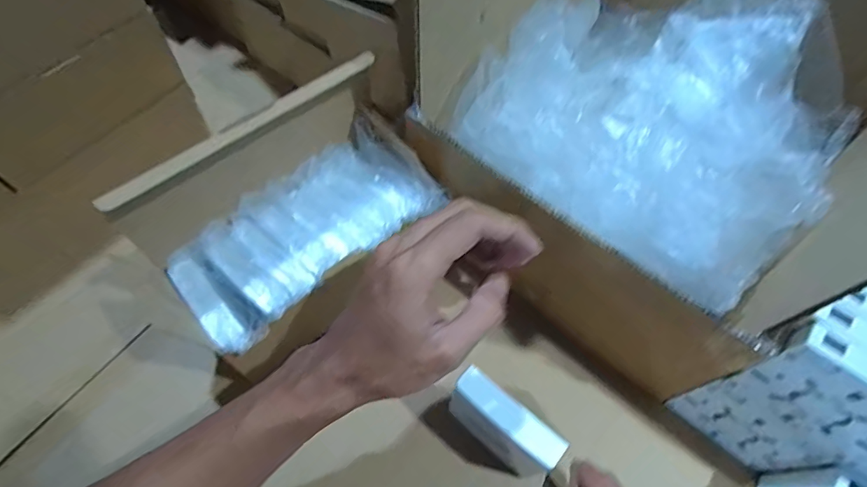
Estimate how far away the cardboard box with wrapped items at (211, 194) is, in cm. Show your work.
Endpoints: (98, 210), (374, 57)
Physical size: about 23.6 cm
Size in pixels = sqrt((374 - 98)^2 + (210 - 57)^2) = 316 px
Focal length: about 480 px
Distance from the camera = focal length * physical size / size in pixels = 480 * 23.6 / 316 = 35.8 cm
